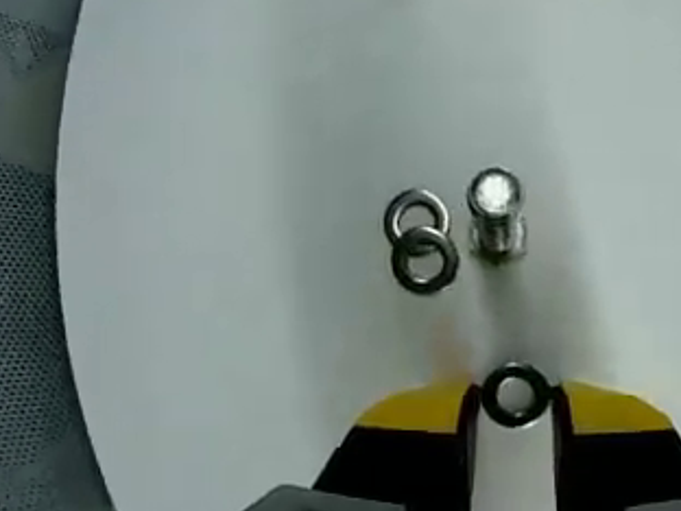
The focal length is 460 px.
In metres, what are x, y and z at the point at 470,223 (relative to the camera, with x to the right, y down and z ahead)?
(0.037, -0.009, 0.128)

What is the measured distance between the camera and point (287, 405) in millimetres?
145

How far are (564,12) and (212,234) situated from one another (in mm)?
142

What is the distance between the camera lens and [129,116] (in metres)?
0.18

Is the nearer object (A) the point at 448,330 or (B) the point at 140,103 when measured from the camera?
(A) the point at 448,330

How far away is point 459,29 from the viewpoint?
134 millimetres

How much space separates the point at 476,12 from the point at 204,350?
5.85 inches

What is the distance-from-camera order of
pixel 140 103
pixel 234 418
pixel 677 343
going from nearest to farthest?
1. pixel 677 343
2. pixel 234 418
3. pixel 140 103

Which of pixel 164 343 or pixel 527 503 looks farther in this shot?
pixel 164 343

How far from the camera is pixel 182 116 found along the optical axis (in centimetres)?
16.9

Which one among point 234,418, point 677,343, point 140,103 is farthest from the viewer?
point 140,103

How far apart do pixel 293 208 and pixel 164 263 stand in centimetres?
5.8

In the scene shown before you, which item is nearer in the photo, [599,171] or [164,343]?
[599,171]

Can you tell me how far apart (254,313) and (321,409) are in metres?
0.04

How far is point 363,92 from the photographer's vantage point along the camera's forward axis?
0.14 meters

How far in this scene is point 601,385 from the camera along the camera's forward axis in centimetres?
11.3

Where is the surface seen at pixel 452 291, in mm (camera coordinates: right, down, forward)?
(32, 11, 129)

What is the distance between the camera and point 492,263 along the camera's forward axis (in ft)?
0.41

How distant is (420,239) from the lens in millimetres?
132

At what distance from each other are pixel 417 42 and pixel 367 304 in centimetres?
8.5

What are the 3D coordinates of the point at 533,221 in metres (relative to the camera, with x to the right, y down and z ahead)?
(0.054, -0.009, 0.122)

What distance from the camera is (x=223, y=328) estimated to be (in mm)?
155

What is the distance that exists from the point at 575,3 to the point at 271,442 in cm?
17.9
